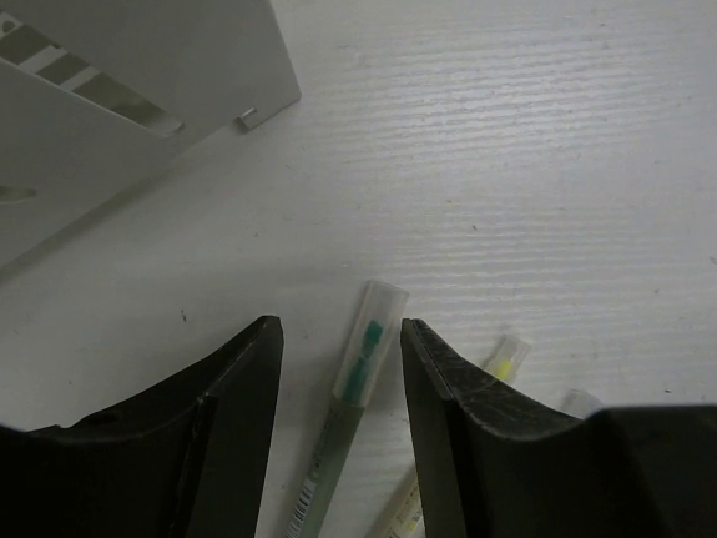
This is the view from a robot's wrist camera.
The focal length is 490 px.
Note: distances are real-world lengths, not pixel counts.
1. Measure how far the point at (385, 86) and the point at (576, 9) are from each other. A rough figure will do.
6 cm
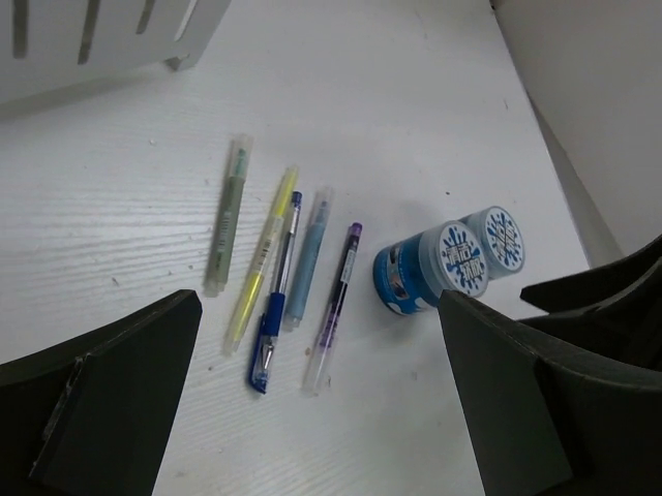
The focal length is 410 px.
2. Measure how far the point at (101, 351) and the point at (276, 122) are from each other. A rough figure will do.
27 cm
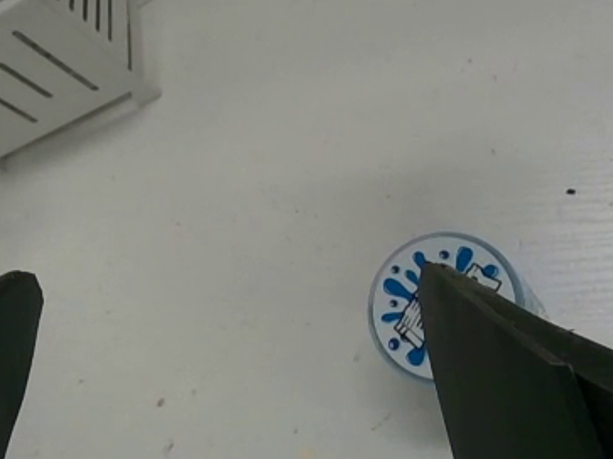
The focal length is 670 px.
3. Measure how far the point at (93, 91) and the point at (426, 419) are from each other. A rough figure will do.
31 cm
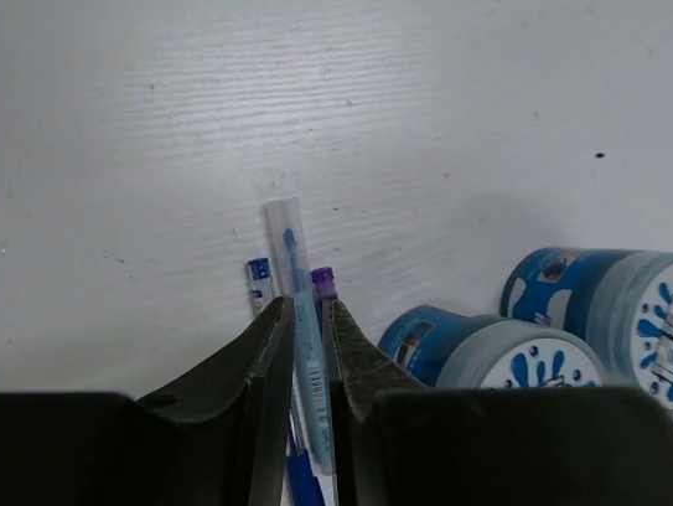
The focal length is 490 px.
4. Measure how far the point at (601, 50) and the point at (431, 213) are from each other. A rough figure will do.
13 cm
